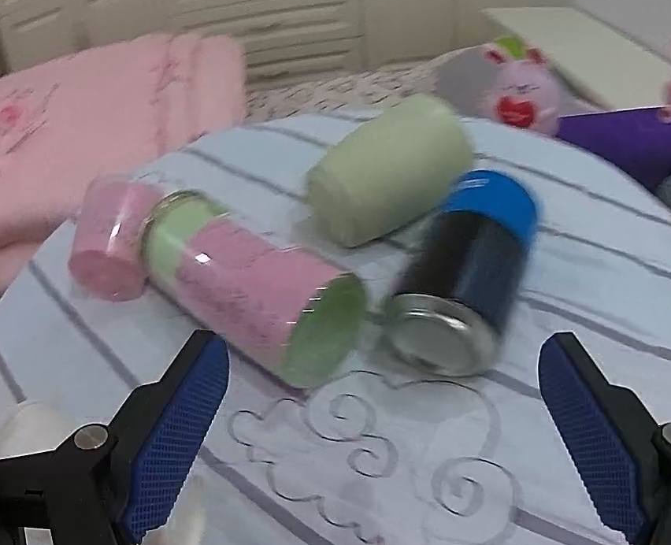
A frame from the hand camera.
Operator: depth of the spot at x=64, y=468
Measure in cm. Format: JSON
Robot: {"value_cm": 7.1}
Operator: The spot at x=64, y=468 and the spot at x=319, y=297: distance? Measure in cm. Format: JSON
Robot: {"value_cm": 16.6}
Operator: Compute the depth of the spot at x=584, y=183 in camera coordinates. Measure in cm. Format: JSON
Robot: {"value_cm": 35.4}
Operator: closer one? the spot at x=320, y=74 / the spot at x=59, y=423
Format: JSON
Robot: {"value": "spot at x=59, y=423"}
